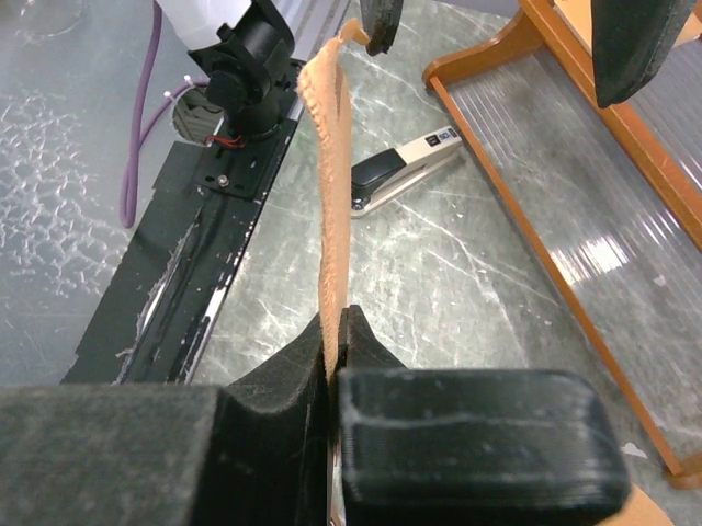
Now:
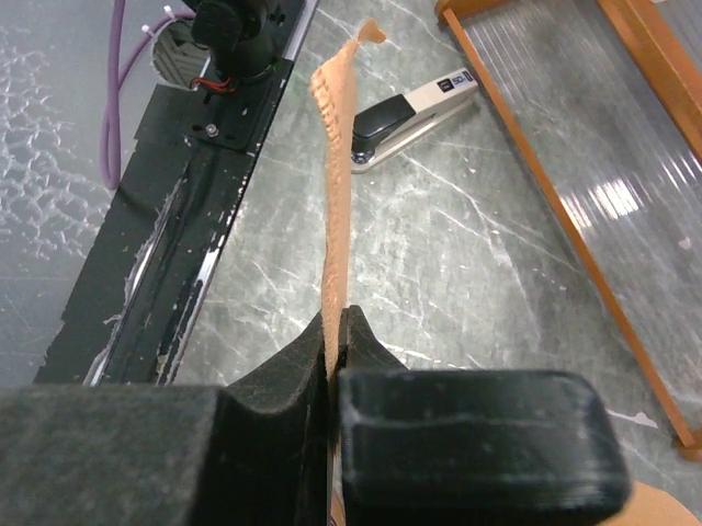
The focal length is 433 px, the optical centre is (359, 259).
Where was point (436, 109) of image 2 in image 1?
[424, 160]
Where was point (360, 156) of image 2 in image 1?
[357, 202]
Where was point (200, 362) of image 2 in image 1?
hidden
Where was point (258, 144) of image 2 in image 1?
[264, 193]
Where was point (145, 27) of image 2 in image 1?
[167, 93]
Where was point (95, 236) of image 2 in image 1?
[112, 275]
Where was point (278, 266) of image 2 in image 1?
[280, 304]
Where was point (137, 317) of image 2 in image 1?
[147, 351]
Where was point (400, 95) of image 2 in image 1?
[393, 149]
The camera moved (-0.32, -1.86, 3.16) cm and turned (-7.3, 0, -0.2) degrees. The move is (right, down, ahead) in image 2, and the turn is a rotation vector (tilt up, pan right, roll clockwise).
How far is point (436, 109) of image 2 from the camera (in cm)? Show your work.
Same point in image 1: (424, 160)
Lens distortion: small
Corrected for the turn = (424, 160) rotated by (7.3, 0, 0.2) degrees = (427, 100)
Shift in x = 427 - 436 = -9 px, too small to triangulate
Estimated depth ≈ 41.3 cm
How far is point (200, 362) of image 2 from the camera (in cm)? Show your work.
Same point in image 1: hidden, so can't triangulate
Estimated depth ≈ 39.1 cm
